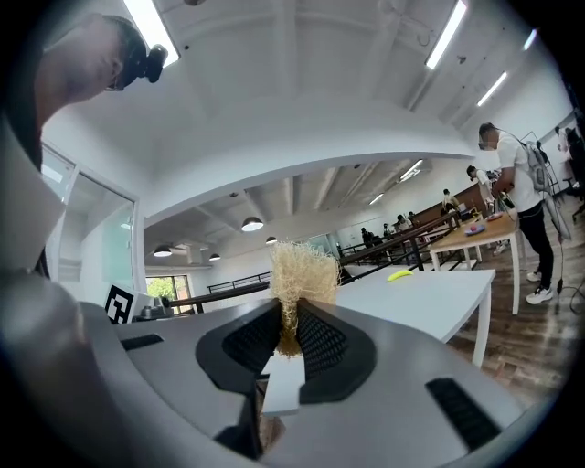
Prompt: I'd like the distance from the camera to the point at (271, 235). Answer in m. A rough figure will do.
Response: 6.10 m

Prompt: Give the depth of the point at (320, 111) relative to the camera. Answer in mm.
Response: 1880 mm

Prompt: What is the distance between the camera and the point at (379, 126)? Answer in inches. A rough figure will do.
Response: 73 in

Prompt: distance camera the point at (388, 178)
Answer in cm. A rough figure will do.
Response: 502 cm

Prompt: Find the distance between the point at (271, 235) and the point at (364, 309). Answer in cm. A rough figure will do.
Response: 563 cm

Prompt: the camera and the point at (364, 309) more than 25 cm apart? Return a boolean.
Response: true

